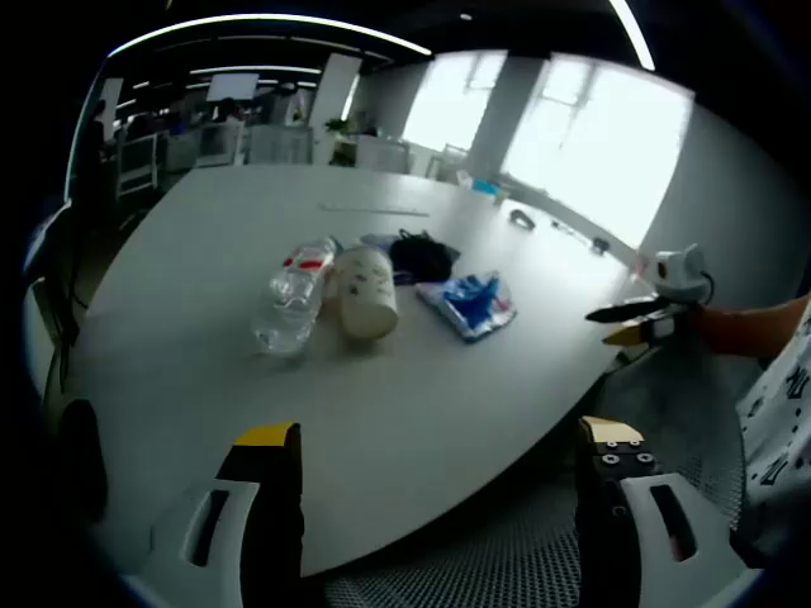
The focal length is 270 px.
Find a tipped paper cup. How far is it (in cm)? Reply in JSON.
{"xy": [365, 291], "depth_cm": 24.2}
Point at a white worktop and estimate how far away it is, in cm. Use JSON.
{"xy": [418, 418], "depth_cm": 21.5}
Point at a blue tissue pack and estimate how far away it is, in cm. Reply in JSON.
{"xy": [469, 304], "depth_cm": 34.9}
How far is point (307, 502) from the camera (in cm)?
13.0
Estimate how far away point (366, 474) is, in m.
0.162
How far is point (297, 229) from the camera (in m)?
0.419
